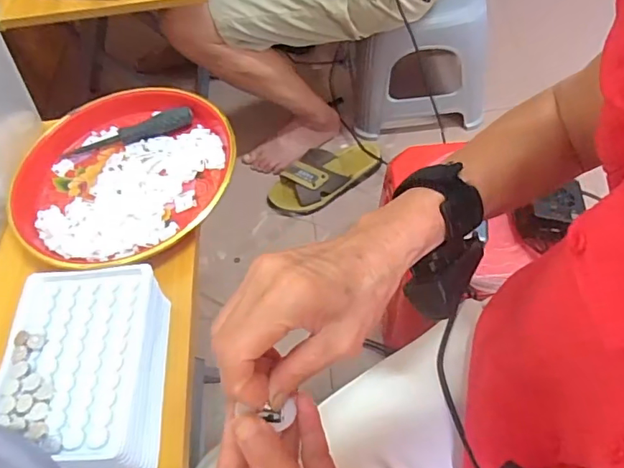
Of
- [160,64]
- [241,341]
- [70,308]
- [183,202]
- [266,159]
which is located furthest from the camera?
[160,64]

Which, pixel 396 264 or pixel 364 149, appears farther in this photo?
pixel 364 149

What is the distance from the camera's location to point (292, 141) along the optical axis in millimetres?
1123

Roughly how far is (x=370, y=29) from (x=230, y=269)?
547 mm

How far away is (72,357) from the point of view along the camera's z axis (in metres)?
0.358

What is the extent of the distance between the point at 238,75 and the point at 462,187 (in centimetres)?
67.1

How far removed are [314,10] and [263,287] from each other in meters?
0.684

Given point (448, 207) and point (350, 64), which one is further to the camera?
point (350, 64)

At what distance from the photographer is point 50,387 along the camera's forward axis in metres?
0.345

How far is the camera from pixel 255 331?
243mm

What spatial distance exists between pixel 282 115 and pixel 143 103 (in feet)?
2.041

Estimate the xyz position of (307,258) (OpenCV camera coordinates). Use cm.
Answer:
(-0.2, 1.2, 26.6)

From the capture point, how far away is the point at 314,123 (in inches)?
43.41

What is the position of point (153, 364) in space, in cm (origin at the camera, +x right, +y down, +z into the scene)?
(-12.0, 9.8, 39.1)

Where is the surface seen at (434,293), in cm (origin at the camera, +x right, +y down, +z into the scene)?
(8.4, 4.0, 34.0)

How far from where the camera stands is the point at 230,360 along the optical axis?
24.0 cm

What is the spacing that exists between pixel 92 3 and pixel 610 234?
721mm

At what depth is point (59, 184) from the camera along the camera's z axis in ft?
1.720

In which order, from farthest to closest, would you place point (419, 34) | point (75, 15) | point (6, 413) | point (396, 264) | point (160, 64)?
point (160, 64), point (419, 34), point (75, 15), point (6, 413), point (396, 264)

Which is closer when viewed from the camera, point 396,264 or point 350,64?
point 396,264

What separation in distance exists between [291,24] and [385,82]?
279 mm

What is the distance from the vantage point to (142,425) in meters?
0.369

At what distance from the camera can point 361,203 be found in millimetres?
1078
